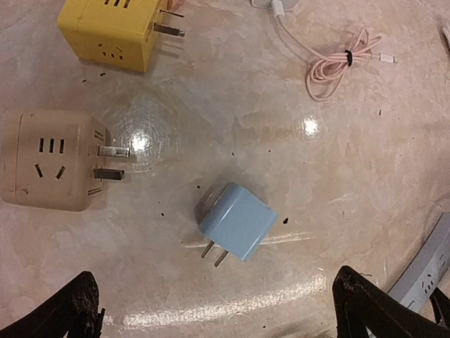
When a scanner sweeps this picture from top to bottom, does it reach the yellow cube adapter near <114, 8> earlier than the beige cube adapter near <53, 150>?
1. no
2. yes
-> 2.
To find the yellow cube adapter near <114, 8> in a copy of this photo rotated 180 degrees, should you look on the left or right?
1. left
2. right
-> 2.
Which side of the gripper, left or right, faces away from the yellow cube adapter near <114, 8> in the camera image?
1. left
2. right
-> 2.
